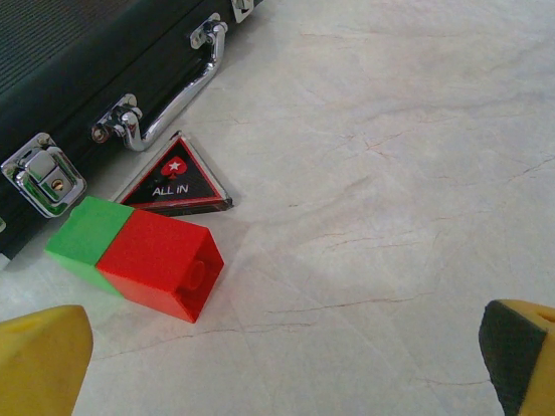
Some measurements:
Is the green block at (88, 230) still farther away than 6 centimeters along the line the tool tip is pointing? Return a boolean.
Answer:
true
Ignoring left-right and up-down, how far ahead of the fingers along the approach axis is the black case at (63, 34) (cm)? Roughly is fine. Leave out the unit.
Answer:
16
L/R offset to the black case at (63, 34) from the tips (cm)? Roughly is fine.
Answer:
left 12
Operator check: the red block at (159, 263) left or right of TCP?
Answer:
left
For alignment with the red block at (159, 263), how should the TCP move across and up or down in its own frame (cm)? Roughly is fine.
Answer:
left 5, down 3
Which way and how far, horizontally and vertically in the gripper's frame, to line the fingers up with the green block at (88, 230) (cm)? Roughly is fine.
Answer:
left 9, down 3
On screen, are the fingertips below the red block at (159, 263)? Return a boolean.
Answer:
true
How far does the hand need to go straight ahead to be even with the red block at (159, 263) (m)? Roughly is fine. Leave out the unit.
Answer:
0.06
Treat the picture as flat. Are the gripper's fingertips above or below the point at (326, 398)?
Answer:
above
